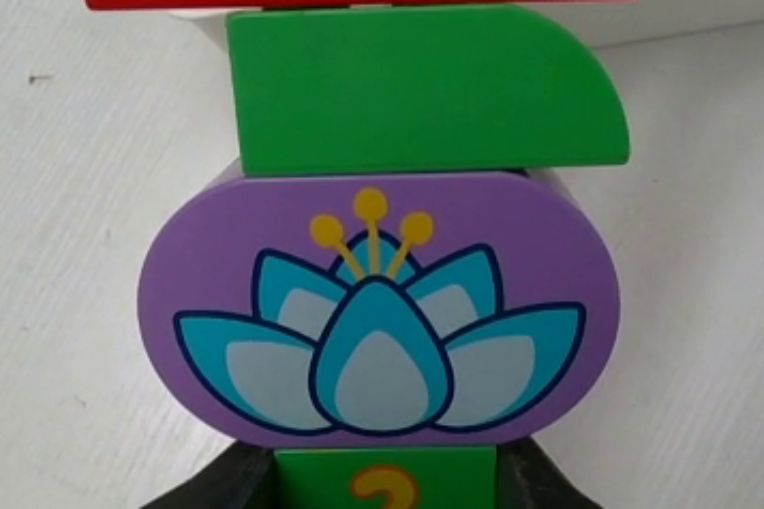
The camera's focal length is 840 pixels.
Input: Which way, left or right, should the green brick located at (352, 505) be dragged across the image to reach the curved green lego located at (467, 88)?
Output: right
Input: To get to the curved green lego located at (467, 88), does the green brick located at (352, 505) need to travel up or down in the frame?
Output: up
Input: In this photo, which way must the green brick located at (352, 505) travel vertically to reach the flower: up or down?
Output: up
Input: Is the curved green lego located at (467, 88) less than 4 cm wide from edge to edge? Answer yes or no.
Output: yes
